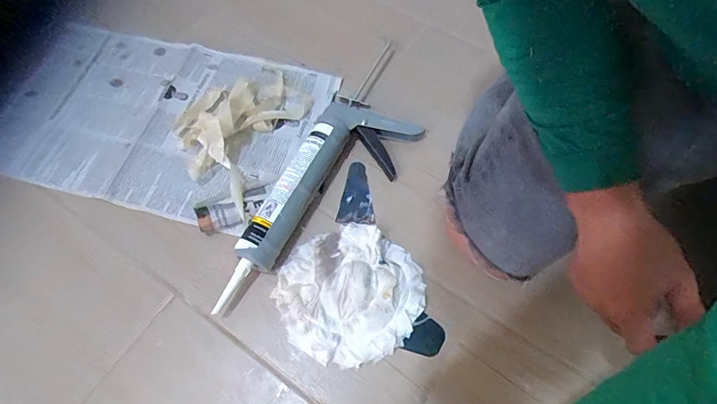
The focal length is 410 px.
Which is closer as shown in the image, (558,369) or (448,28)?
(558,369)

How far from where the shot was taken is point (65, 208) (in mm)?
556

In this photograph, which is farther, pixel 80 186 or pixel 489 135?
pixel 80 186

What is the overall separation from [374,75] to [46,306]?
1.844ft

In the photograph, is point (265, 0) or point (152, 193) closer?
point (152, 193)

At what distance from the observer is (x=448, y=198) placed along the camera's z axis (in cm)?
50.0

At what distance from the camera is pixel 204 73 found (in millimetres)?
717

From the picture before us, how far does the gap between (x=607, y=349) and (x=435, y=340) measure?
0.665ft

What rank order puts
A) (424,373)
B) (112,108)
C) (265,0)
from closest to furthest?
(424,373) < (112,108) < (265,0)

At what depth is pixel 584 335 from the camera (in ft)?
1.66

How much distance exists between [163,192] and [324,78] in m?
0.31

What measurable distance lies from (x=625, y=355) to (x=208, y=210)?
21.82 inches

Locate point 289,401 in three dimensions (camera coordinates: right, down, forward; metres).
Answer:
(-0.081, 0.235, 0.487)

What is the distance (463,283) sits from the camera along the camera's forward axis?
0.55 meters

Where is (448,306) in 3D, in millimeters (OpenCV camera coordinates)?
(118, 136, 542)

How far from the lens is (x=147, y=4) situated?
0.69 meters

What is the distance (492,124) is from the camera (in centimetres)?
47.9

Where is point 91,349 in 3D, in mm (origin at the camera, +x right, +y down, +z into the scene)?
(-361, 199, 561)

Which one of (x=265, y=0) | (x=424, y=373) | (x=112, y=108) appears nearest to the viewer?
(x=424, y=373)

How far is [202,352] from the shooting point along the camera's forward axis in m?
0.51

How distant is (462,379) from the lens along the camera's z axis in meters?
0.50

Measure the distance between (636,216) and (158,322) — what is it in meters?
0.54

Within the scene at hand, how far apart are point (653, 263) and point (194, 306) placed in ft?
1.65
